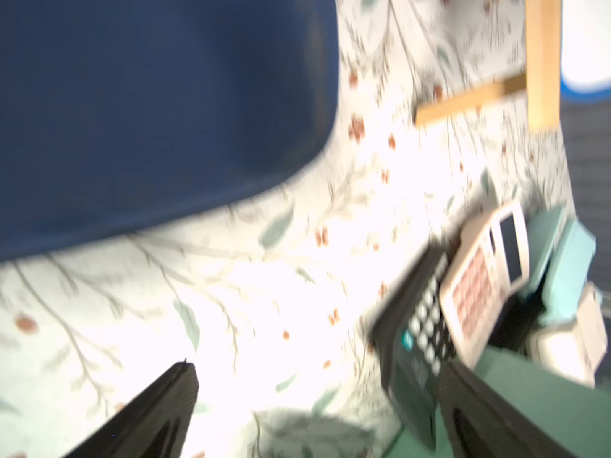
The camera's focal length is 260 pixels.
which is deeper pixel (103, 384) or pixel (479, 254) pixel (479, 254)
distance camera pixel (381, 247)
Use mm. 217
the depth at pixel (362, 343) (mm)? 221
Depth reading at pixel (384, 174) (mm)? 207
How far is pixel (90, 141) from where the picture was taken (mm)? 106
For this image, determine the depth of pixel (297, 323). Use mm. 183
